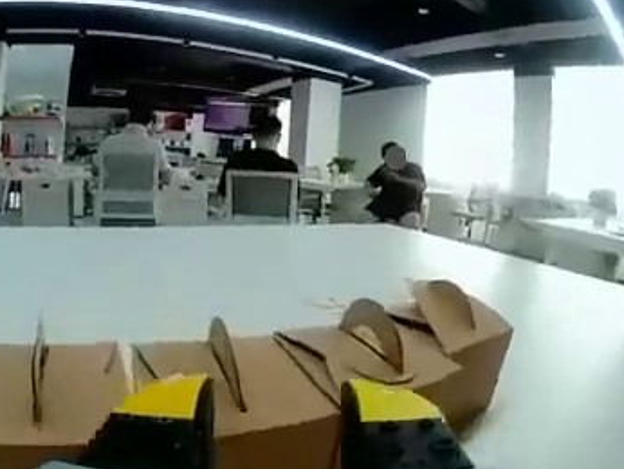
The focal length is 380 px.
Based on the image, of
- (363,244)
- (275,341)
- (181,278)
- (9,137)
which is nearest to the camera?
(275,341)

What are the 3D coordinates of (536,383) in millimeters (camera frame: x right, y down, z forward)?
(252, 167, 344)

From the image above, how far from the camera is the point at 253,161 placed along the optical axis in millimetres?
2334

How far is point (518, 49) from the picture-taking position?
3.972 m

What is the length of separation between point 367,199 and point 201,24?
9.515ft

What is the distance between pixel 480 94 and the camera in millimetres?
4542

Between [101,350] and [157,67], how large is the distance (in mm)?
5747

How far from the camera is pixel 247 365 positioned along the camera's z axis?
0.207 m

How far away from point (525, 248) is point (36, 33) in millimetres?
6382

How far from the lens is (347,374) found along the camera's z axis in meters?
0.213

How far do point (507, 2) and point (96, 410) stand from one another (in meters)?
4.232

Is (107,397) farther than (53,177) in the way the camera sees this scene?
No

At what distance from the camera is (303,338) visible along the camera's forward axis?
251mm

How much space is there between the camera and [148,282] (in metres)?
0.552

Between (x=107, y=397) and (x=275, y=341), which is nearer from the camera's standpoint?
(x=107, y=397)

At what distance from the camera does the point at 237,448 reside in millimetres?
155

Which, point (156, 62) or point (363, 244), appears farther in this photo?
point (156, 62)

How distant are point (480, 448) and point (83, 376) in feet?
0.948

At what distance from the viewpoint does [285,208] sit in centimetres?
232.1

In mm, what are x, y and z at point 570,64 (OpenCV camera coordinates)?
(3213, -1939, 3448)

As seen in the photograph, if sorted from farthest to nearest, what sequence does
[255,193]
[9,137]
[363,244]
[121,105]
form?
[121,105]
[9,137]
[255,193]
[363,244]

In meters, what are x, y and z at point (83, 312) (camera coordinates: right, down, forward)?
(-0.281, 0.104, 0.405)

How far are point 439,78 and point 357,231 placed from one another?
478.5 centimetres
